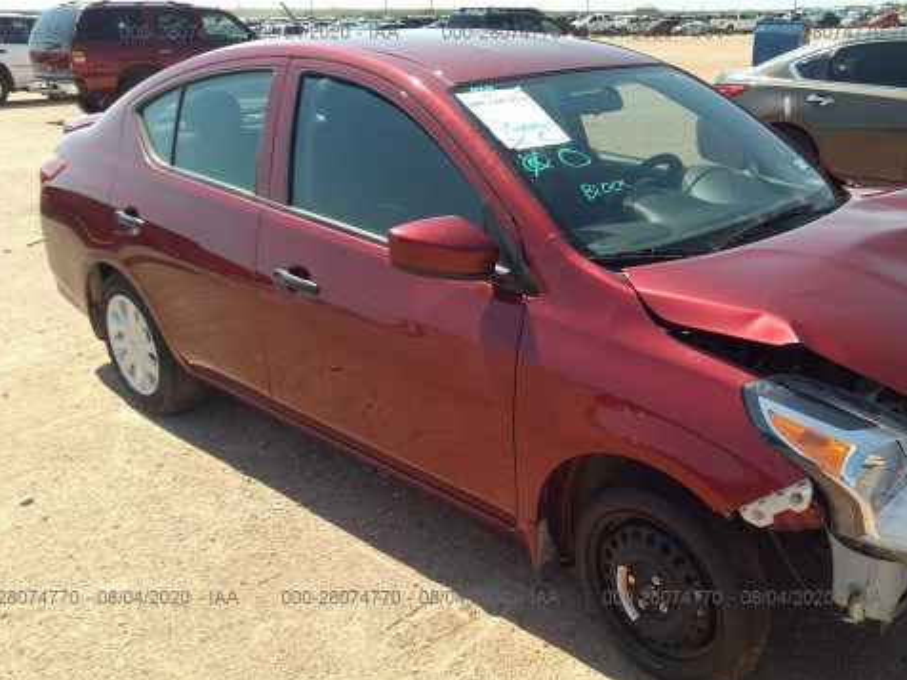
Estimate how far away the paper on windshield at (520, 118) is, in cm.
285.9
